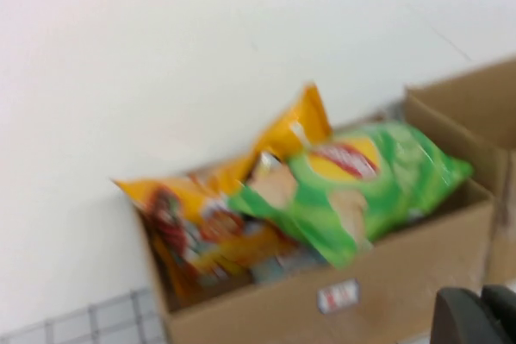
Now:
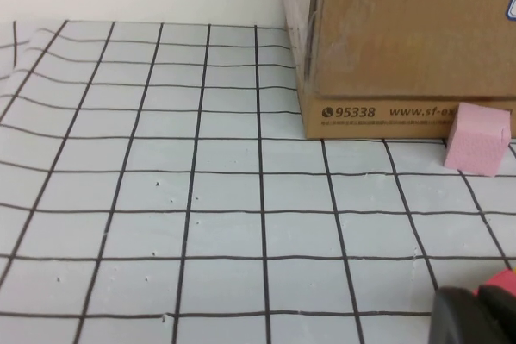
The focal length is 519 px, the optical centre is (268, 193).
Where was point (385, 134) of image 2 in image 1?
out of view
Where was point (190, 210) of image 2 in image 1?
out of view
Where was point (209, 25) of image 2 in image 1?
[89, 308]
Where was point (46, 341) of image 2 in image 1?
out of view
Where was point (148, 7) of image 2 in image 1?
[29, 311]
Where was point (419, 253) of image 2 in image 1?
out of view
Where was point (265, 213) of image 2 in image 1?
out of view
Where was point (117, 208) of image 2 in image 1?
out of view
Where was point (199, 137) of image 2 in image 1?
out of view
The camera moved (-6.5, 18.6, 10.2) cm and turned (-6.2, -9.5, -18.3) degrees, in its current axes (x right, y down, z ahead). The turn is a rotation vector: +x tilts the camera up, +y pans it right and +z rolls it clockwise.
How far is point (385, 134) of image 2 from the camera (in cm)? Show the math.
Same point in image 1: out of view, so can't triangulate
Depth by eye ≈ 39.9 cm
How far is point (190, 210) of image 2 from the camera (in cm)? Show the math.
Same point in image 1: out of view, so can't triangulate
Depth by eye ≈ 33.8 cm
